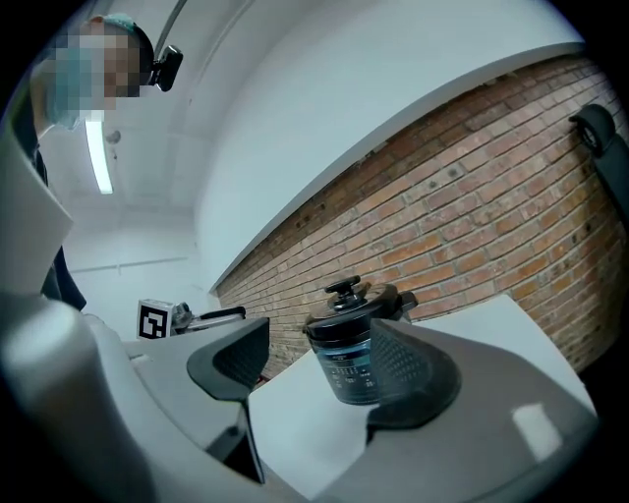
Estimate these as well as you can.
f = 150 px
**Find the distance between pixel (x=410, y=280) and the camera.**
Looks like 501 millimetres.

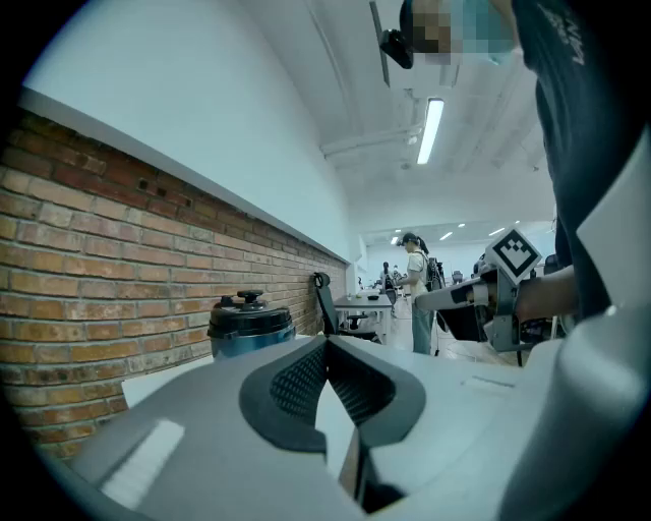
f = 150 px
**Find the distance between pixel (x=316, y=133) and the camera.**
Looks like 1675 millimetres.

